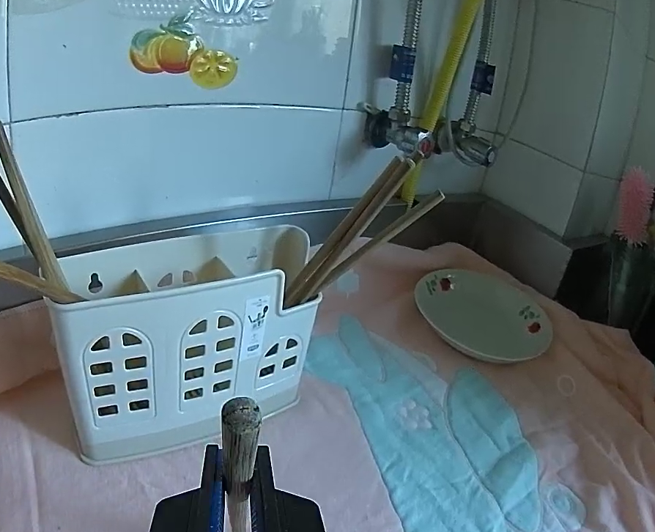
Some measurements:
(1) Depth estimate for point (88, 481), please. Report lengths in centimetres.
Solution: 25.8 centimetres
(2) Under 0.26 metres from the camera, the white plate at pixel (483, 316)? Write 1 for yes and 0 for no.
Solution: 0
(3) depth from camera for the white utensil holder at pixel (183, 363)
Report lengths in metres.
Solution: 0.276 metres
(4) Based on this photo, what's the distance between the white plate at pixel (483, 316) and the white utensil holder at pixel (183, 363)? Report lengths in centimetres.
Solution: 41.3 centimetres
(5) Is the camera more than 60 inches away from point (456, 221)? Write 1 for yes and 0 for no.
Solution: 0
